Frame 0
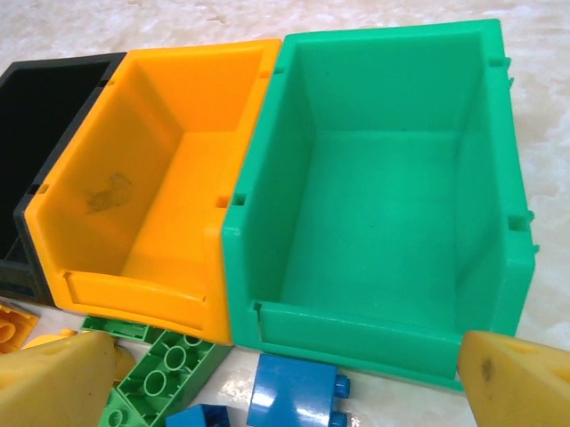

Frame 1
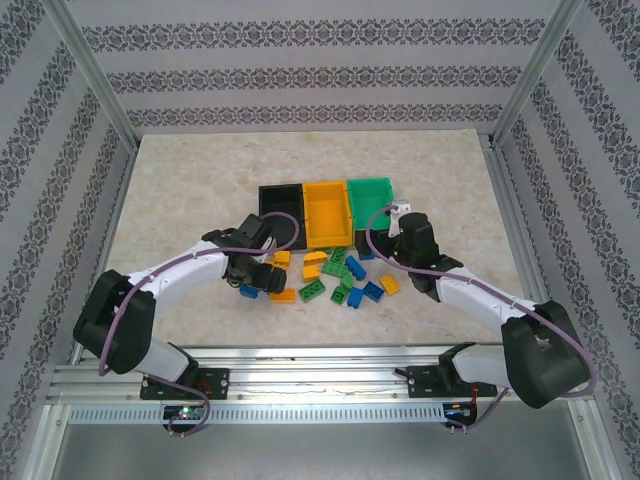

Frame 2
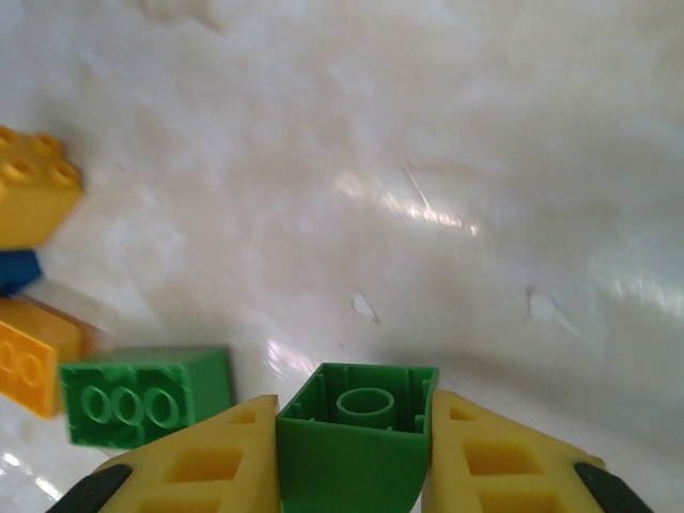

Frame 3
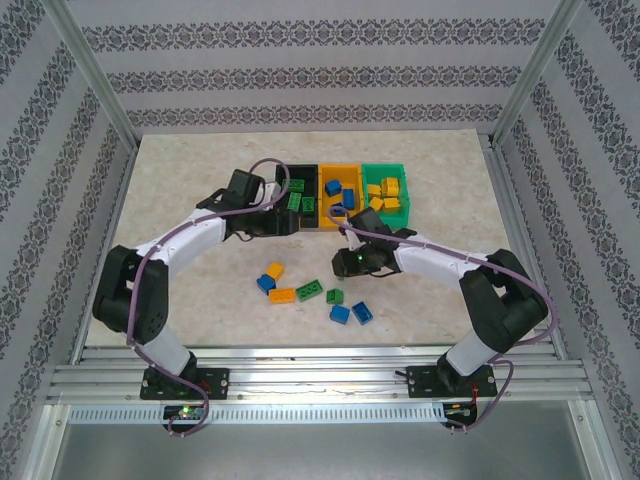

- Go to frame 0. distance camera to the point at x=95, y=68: 26.5 cm
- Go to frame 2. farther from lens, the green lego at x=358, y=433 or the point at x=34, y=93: The point at x=34, y=93
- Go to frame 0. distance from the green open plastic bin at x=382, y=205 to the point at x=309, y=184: 5.3 cm
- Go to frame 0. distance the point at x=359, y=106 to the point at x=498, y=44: 8.8 cm
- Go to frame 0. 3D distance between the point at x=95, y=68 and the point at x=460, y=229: 28.1 cm
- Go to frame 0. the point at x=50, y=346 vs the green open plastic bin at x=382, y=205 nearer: The point at x=50, y=346
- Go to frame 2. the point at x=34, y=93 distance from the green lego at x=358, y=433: 20.6 cm
